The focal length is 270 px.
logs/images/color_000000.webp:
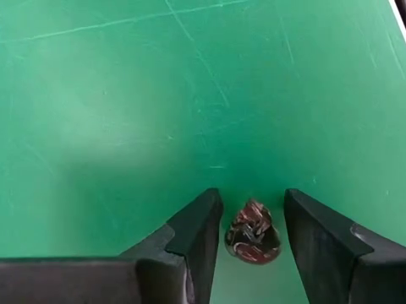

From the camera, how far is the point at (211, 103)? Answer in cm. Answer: 10.2 cm
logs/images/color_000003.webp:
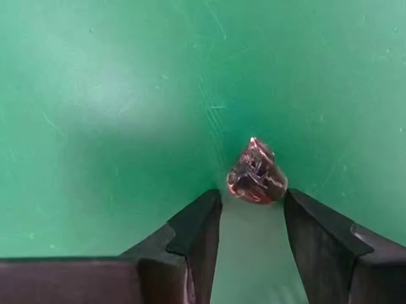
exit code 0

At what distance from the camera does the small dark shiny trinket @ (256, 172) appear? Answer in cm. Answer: 9.6 cm
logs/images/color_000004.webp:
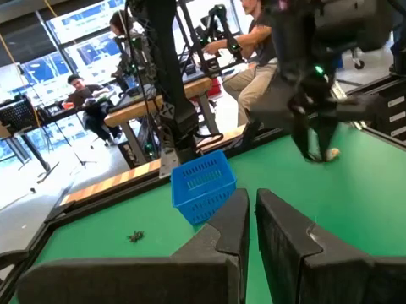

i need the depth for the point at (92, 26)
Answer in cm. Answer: 348.1 cm
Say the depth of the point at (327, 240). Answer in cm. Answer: 6.2 cm
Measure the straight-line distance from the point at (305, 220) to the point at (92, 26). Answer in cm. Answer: 399.3 cm
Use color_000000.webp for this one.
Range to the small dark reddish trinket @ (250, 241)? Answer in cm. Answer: 9.4 cm
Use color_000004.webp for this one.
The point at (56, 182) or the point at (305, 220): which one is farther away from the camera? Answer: the point at (56, 182)
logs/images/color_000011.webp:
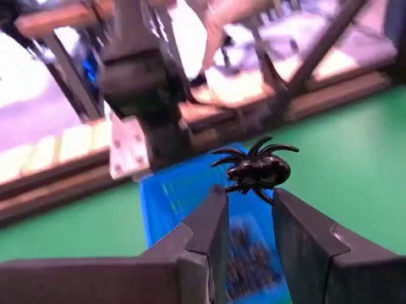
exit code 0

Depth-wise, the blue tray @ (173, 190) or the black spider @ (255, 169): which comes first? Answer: the black spider
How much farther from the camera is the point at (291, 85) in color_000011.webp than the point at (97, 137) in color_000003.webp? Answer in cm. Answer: 23.8 cm
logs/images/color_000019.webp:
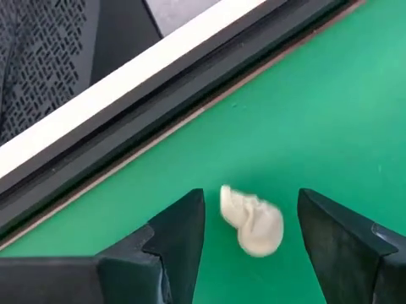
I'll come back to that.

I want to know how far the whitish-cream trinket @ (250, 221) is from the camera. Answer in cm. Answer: 11.6 cm
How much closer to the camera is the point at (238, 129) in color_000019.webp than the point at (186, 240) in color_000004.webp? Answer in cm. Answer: 32.0 cm
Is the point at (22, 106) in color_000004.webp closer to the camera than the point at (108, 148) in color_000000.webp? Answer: no
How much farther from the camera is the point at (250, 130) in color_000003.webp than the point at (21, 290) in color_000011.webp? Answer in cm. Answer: 5.9 cm
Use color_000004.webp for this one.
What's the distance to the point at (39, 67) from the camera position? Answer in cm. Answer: 345.7 cm
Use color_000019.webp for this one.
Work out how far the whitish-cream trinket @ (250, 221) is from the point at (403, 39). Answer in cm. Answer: 12.3 cm
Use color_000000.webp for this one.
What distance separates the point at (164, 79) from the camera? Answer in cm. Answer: 10.2 cm
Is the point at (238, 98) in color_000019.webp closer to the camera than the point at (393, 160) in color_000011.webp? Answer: yes
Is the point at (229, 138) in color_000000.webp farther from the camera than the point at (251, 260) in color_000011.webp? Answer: no
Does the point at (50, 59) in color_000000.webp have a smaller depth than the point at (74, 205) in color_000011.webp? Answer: yes
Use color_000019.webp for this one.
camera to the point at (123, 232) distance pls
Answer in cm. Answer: 12.9 cm
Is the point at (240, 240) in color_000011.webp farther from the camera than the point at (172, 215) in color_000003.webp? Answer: yes
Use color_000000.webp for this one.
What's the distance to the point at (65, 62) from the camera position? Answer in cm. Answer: 10.4 cm
